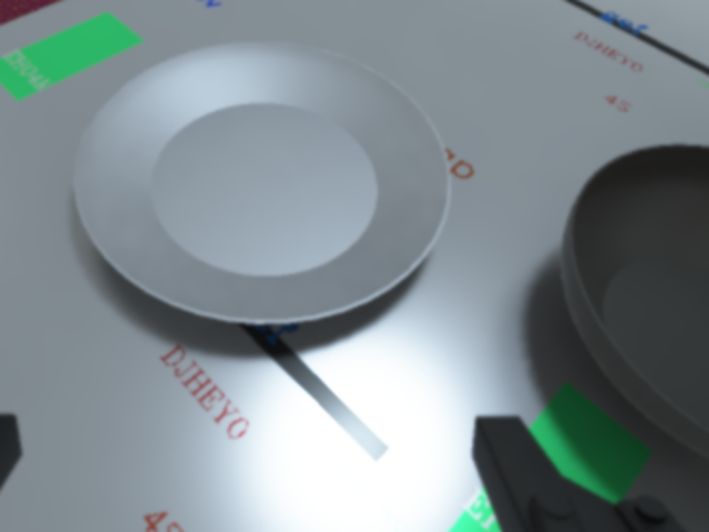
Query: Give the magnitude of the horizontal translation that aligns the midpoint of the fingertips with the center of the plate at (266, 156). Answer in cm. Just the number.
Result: 19.9
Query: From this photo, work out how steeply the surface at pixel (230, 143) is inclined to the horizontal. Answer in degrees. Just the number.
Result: 0
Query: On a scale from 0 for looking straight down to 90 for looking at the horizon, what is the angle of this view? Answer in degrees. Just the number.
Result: 34
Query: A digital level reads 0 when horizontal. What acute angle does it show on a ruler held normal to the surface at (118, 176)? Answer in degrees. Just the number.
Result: 62
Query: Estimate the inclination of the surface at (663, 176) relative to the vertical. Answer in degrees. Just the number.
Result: 24
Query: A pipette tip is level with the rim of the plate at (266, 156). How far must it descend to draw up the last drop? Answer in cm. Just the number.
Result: 2.1
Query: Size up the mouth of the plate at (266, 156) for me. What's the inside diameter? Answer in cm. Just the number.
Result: 20.8
